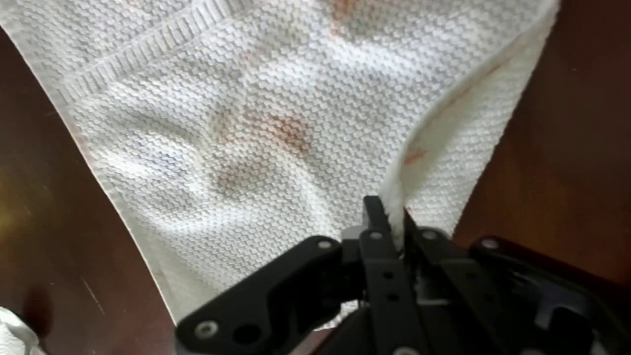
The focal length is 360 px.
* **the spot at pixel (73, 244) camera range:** 284 millimetres
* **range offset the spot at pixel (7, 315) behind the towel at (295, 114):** 107 millimetres
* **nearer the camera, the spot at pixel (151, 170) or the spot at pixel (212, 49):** The spot at pixel (212, 49)
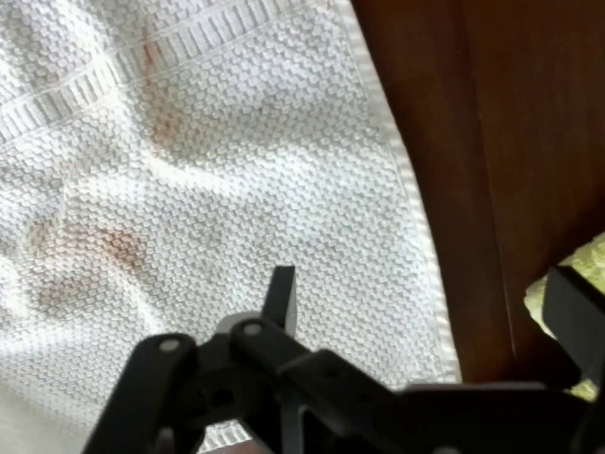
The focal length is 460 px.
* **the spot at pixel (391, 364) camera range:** 244 millimetres
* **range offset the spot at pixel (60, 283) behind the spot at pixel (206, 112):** 41 millimetres
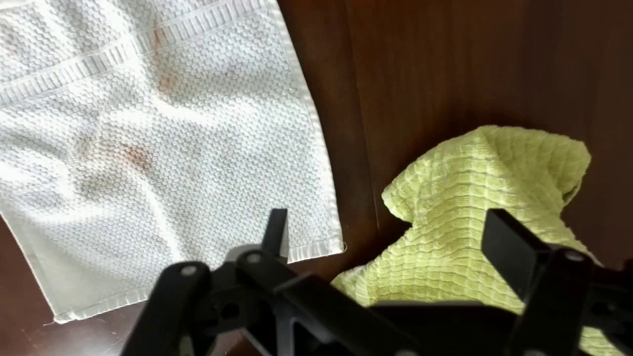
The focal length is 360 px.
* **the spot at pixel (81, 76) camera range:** 277 millimetres
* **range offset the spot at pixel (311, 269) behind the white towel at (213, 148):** 45 millimetres
